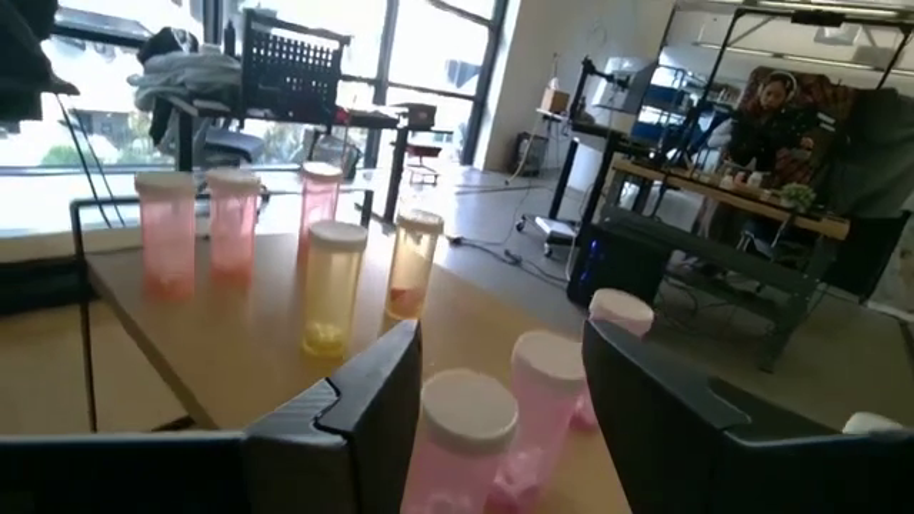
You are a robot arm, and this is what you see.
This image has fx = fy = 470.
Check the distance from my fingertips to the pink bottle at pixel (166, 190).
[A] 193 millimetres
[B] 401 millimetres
[A] 193 millimetres
